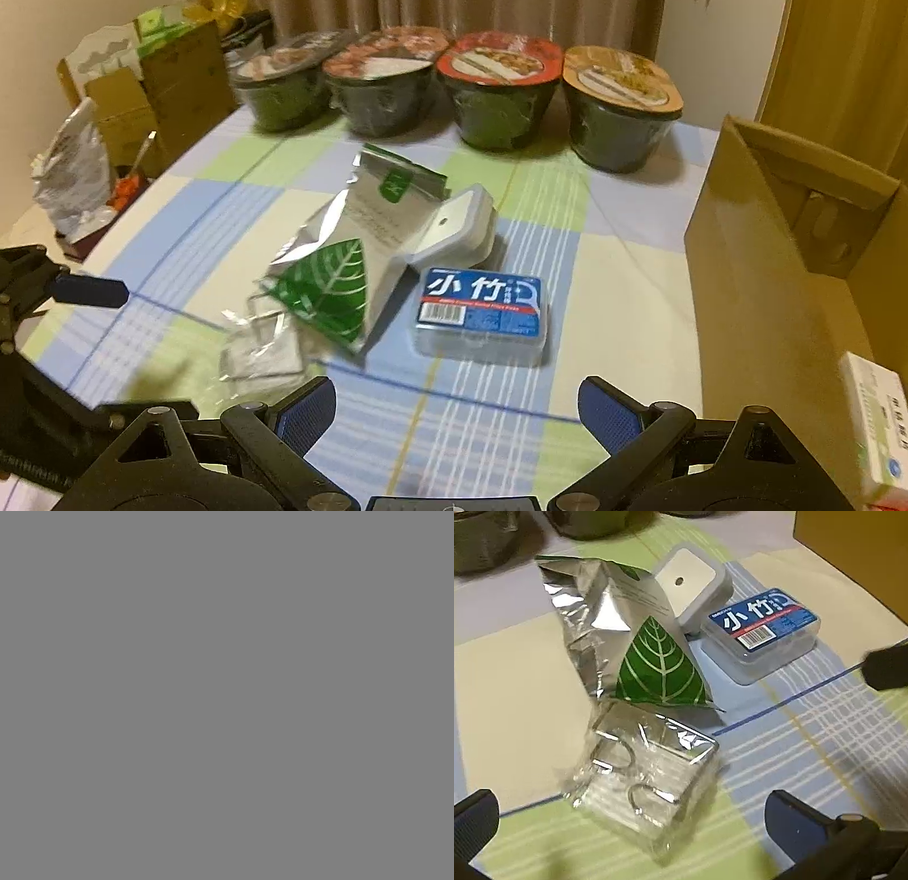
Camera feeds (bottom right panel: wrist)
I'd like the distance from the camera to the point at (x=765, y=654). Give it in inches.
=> 11.2in
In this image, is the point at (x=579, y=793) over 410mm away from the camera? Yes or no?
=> no
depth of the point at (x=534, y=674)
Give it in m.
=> 0.292m
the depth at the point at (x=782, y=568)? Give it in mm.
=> 405mm
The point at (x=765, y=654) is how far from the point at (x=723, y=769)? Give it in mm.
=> 89mm
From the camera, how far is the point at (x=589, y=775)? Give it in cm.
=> 23.6cm
